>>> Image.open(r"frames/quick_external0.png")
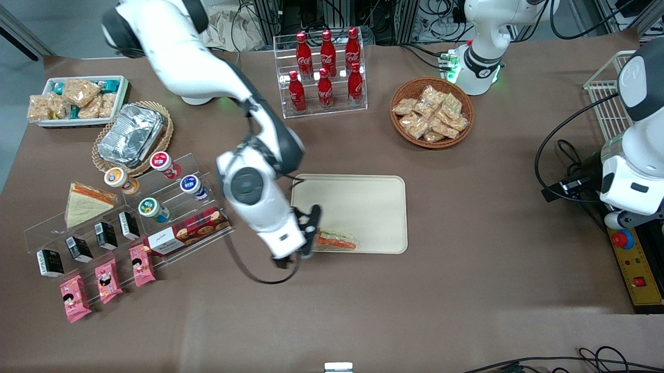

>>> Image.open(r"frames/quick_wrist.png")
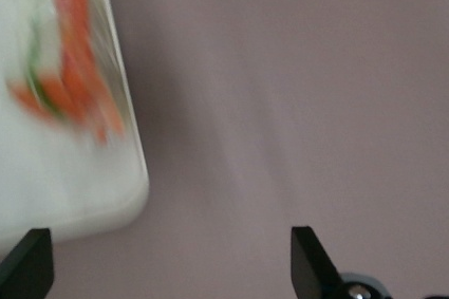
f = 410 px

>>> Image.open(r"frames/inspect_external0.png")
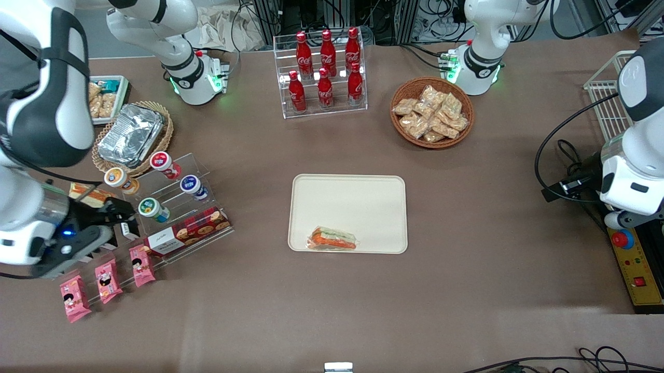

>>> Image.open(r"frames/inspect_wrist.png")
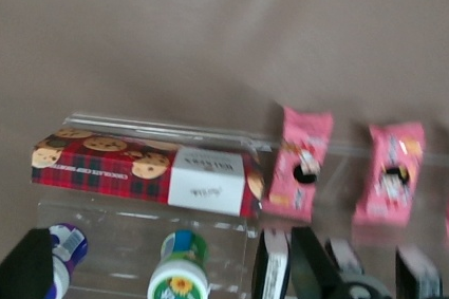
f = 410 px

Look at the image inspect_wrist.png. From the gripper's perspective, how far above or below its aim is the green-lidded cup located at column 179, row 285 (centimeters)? Down 14.5 centimetres
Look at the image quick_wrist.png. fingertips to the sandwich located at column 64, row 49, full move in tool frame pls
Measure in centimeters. Left 8.7 centimetres, up 6.6 centimetres, forward 14.1 centimetres
